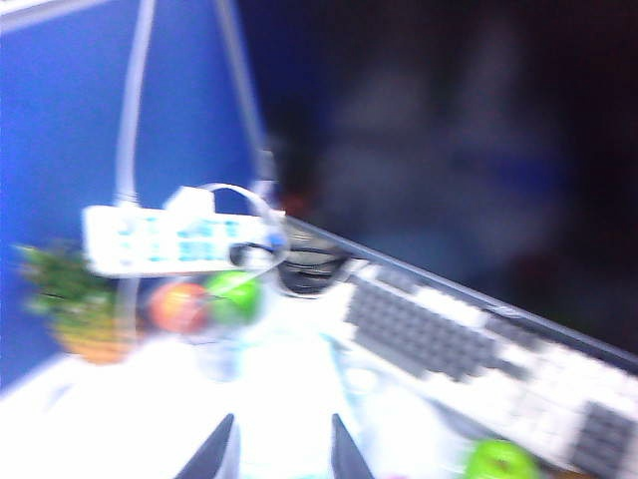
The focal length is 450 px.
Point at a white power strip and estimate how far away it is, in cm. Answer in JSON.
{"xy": [130, 239], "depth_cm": 63.9}
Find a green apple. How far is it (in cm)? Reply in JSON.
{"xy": [494, 459], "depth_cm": 44.9}
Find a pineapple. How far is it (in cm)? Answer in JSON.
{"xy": [76, 298], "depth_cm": 58.0}
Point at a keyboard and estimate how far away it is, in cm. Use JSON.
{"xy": [548, 396], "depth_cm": 51.8}
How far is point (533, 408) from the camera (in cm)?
51.3
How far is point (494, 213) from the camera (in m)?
0.387
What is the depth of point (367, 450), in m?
0.538
